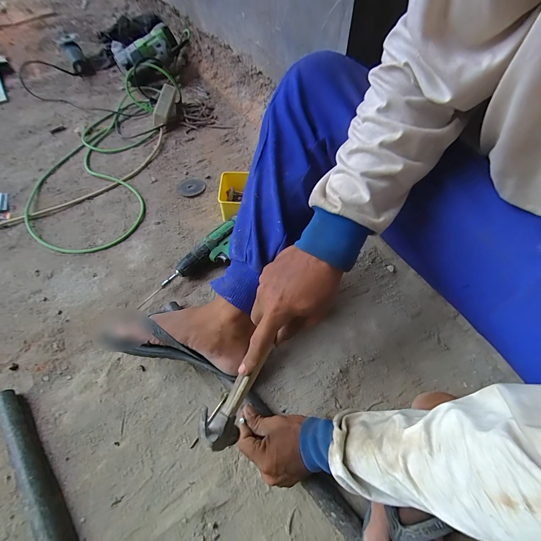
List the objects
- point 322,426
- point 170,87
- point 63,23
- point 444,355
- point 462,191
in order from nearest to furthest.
point 462,191, point 322,426, point 444,355, point 170,87, point 63,23

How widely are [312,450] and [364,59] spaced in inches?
24.80

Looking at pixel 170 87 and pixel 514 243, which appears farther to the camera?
pixel 170 87

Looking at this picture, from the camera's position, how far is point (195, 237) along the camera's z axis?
0.675 m

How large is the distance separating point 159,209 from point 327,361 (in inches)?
21.63

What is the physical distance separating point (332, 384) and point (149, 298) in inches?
15.60

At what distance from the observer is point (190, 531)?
0.388 metres

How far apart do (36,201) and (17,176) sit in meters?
0.151

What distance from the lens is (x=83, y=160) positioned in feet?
2.797

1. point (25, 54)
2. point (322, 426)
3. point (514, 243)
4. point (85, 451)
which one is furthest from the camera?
point (25, 54)

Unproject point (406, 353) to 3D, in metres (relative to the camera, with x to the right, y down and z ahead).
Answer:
(0.253, 0.155, 0.526)

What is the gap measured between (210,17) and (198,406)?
1.028 meters

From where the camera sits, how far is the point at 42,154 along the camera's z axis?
2.870ft

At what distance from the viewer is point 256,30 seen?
661 millimetres

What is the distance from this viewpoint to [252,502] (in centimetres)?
40.5

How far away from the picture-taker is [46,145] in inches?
35.35

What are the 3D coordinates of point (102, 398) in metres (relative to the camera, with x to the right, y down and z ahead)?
(-0.292, 0.223, 0.491)

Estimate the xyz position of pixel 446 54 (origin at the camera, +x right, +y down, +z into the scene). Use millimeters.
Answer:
(146, -179, 234)

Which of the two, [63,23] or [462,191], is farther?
[63,23]

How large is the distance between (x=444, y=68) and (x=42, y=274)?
783 millimetres

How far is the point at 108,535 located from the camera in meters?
0.393

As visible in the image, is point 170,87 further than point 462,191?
Yes

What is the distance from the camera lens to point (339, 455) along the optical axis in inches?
12.37
